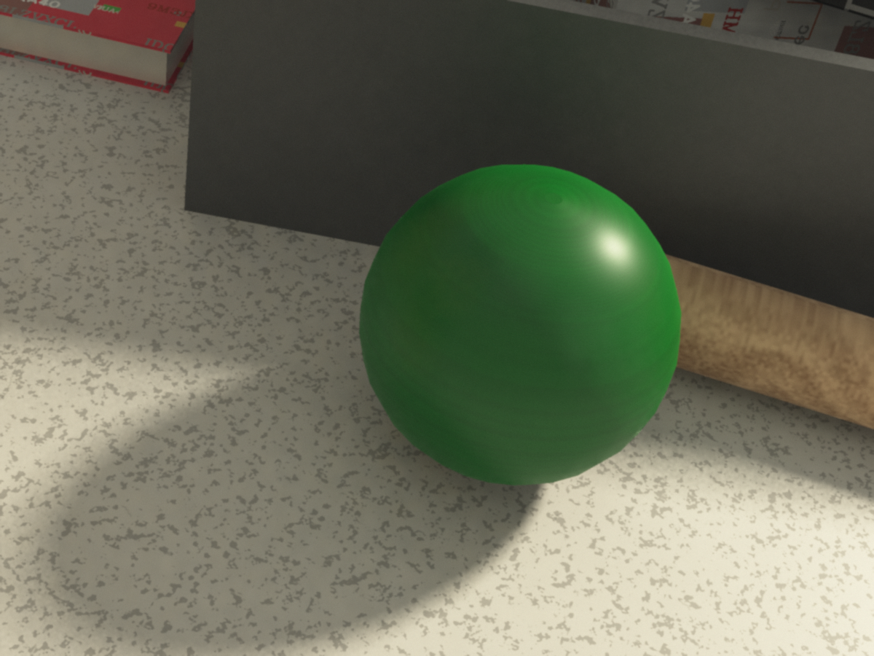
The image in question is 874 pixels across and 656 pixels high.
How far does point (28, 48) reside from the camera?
39.4 cm

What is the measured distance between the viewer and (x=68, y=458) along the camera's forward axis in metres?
0.29

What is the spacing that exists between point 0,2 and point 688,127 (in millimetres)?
193

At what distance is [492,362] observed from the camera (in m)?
0.26

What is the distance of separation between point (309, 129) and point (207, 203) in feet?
0.12

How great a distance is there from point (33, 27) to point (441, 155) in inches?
5.10

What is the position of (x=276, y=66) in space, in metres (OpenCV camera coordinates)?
(-0.037, -0.060, 0.327)

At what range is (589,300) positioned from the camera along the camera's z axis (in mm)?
264

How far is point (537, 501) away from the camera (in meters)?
0.30

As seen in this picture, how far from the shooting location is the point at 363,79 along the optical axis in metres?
0.33

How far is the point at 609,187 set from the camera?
1.118 ft

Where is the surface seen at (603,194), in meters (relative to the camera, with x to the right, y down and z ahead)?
(0.033, -0.026, 0.282)

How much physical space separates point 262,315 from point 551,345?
0.10 meters

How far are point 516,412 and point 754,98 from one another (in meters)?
0.10

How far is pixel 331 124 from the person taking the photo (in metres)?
0.34

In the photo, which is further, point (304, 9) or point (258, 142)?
point (258, 142)

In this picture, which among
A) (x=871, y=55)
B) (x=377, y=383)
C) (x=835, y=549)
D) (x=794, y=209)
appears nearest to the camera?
(x=377, y=383)

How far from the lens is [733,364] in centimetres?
32.8

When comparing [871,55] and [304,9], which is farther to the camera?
[871,55]

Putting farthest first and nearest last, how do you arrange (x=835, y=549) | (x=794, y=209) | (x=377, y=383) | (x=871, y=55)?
(x=871, y=55) → (x=794, y=209) → (x=835, y=549) → (x=377, y=383)

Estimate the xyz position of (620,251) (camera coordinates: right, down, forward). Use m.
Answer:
(0.035, -0.015, 0.271)

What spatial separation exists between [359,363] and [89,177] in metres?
0.09

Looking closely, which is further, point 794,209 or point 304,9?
point 794,209
